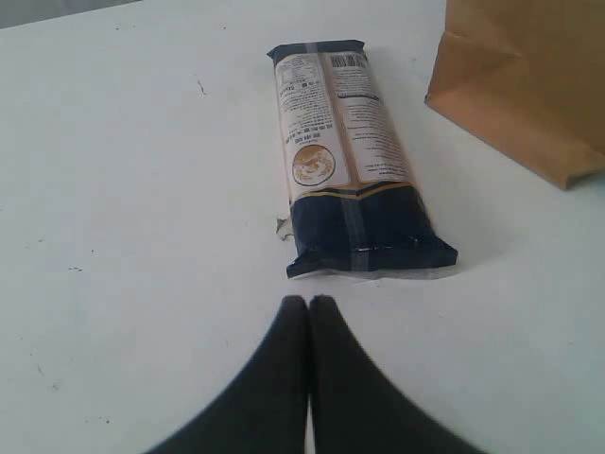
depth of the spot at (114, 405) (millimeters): 239
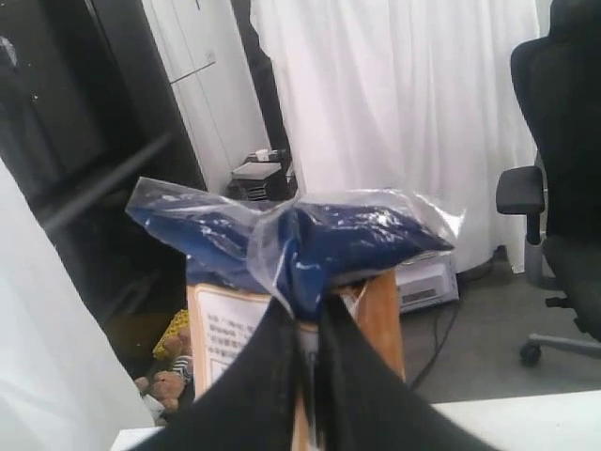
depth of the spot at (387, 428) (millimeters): 63
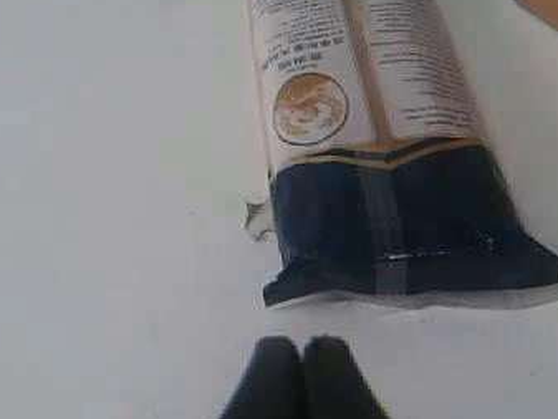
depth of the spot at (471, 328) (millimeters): 279
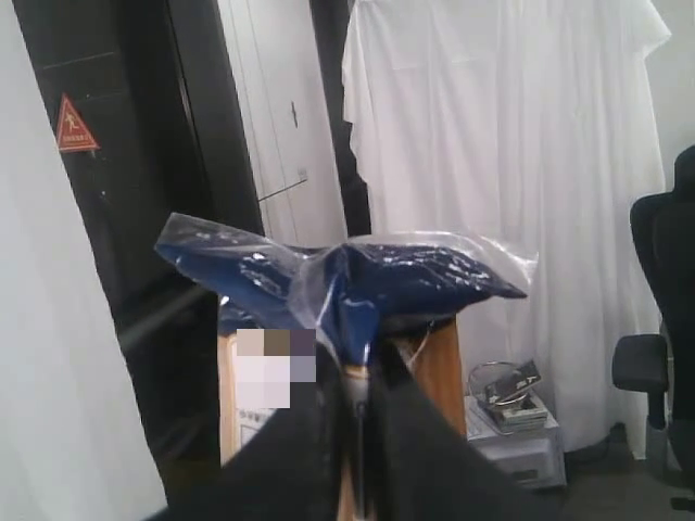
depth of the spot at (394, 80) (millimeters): 2160
